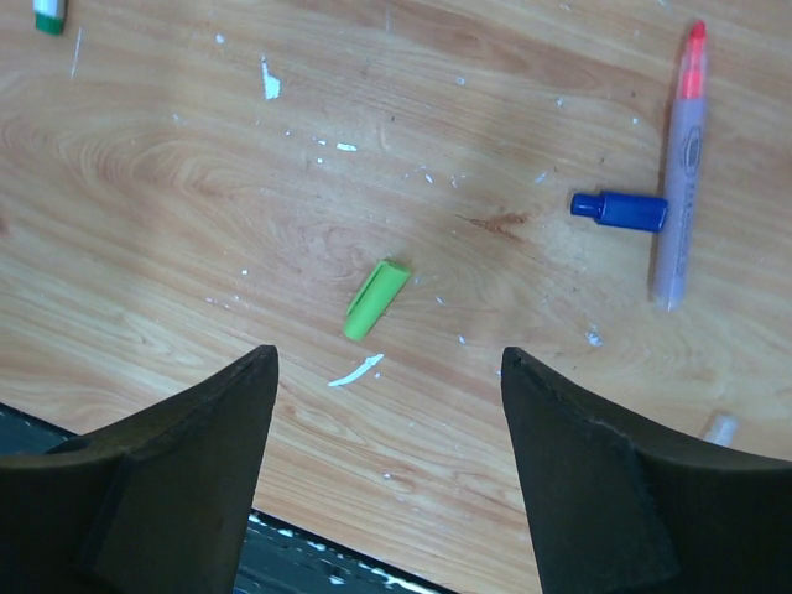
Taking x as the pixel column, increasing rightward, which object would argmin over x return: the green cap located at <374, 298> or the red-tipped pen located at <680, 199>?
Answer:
the green cap
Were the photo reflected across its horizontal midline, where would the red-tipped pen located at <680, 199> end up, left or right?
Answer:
right
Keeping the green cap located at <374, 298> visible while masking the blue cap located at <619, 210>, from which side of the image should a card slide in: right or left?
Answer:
right
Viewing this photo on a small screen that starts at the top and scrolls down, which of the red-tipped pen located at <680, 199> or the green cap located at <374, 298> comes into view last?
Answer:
the green cap
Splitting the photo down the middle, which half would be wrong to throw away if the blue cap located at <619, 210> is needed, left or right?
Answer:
right
